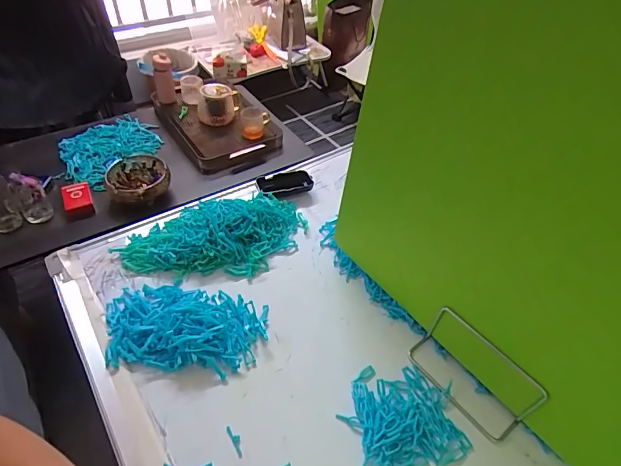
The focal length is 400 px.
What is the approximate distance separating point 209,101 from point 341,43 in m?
1.07

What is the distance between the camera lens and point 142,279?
0.62 meters

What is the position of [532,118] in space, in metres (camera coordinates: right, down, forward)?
(0.293, -0.152, 0.553)

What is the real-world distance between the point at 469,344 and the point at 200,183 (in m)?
0.73

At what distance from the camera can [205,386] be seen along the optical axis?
518 millimetres

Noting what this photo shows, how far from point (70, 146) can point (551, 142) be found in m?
1.10

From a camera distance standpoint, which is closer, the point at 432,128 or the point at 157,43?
the point at 432,128

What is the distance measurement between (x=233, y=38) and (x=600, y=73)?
1.78m

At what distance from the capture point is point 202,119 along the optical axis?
1.10 meters

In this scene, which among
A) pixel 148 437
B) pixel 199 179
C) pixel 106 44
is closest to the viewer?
pixel 148 437

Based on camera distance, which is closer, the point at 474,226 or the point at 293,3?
the point at 474,226

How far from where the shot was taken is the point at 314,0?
6.547ft

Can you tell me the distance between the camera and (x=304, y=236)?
717mm

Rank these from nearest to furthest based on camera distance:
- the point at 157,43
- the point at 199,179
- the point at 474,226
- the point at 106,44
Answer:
the point at 474,226
the point at 199,179
the point at 106,44
the point at 157,43

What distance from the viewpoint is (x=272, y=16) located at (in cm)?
193.1

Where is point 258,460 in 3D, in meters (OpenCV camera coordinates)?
(-0.061, 0.265, 0.469)

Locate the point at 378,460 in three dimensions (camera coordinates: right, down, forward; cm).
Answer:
(7.7, 26.3, 47.2)

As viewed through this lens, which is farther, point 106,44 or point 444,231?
point 106,44

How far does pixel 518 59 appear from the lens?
489 mm

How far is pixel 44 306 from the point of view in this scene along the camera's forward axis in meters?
1.21

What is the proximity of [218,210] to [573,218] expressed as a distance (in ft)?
1.78

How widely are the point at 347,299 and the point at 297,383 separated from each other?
0.520 ft

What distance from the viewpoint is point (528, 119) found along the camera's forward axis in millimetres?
554
